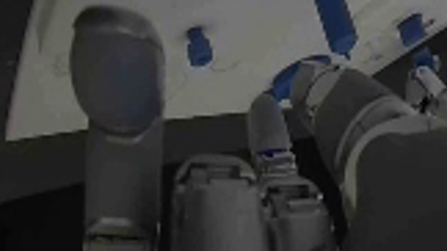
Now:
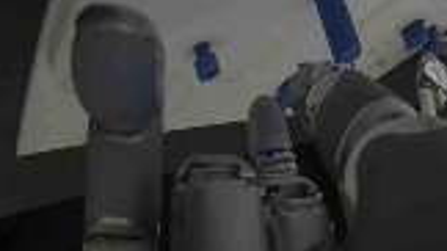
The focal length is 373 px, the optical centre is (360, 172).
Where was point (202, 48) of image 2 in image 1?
[196, 32]
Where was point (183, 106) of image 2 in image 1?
[177, 93]
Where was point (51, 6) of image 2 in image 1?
out of view
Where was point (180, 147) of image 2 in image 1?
[178, 142]
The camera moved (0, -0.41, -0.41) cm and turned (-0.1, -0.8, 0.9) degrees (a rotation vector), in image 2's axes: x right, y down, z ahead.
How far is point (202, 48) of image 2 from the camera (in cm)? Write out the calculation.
Same point in image 1: (196, 32)
Lens distortion: too large to triangulate
Depth ≈ 18.0 cm
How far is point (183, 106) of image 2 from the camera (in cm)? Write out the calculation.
Same point in image 1: (177, 93)
Lens distortion: too large to triangulate
Depth ≈ 26.6 cm
